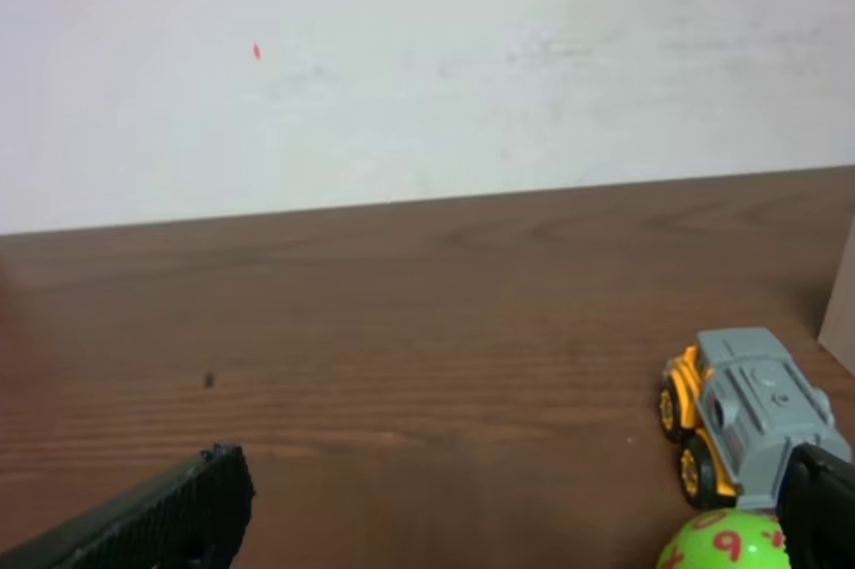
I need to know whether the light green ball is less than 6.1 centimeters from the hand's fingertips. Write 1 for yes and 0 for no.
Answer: 0
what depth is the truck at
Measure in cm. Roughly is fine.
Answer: 24 centimeters
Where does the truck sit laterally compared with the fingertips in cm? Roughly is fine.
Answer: 10 centimeters to the right
